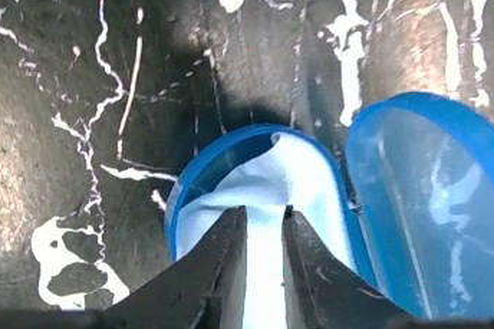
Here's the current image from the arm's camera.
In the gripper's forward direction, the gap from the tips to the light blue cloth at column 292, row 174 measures 20 mm.
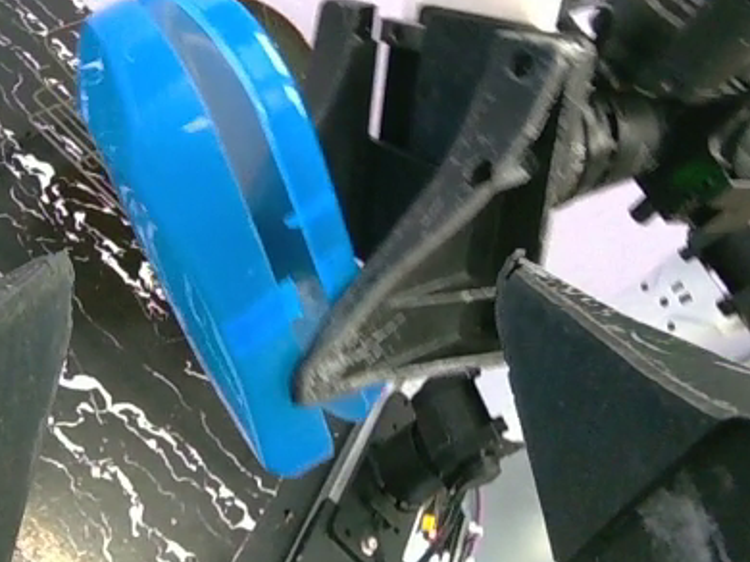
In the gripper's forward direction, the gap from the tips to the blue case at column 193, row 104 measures 40 mm.
